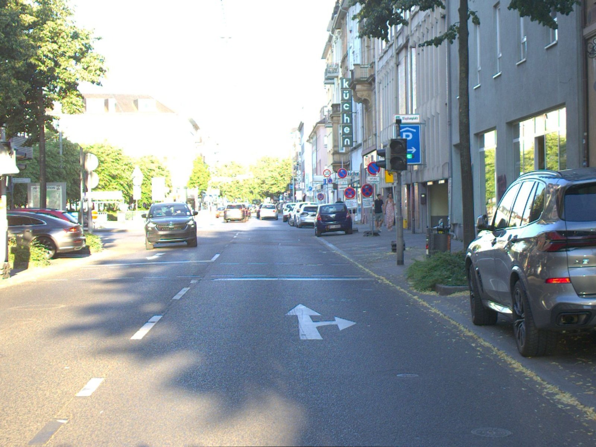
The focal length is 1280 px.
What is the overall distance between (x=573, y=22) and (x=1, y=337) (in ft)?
54.5

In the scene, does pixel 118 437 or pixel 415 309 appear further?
pixel 415 309

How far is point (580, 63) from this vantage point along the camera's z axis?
26.7 m

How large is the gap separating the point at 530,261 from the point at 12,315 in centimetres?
841

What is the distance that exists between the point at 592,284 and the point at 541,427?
2.81m

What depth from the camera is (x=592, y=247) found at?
37.2ft

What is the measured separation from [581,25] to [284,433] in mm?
19897

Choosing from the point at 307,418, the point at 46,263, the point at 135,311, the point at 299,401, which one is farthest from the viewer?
the point at 46,263

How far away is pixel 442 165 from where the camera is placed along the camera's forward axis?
49159 mm

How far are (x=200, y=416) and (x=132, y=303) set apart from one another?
1044cm

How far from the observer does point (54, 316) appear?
56.9 ft

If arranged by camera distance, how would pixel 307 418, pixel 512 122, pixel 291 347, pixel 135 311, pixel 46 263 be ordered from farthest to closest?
pixel 512 122 > pixel 46 263 > pixel 135 311 > pixel 291 347 > pixel 307 418

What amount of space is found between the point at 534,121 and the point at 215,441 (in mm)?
25263

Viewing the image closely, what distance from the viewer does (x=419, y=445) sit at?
803cm

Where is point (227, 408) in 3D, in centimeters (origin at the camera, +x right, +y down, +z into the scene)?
(-52, 135, 938)

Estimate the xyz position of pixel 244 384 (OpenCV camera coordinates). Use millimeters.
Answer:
(-445, 1329, 10570)

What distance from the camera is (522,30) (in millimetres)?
32771

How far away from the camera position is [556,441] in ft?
26.7

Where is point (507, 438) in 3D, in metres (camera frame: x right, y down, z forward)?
(1.35, 1.38, 8.25)

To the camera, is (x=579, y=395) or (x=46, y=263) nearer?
(x=579, y=395)

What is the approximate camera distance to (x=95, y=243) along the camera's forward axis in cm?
3823

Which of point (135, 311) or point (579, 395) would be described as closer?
point (579, 395)

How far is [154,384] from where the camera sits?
416 inches
